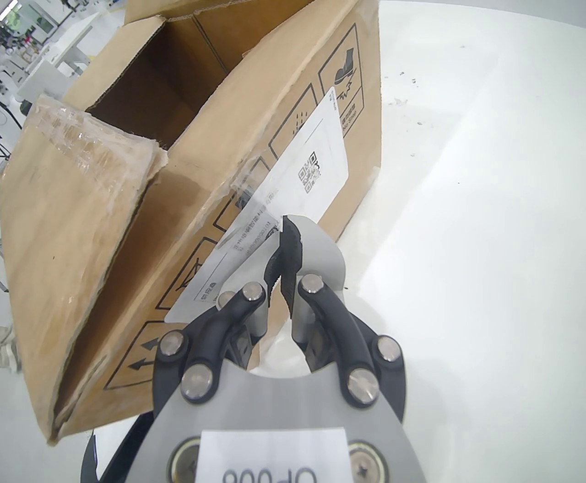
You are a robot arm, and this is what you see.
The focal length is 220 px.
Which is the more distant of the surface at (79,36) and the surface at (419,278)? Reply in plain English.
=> The surface at (79,36) is further.
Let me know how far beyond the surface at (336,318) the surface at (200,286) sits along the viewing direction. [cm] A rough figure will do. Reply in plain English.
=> 3 cm farther.
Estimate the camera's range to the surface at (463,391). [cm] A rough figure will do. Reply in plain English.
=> Depth: 14 cm.
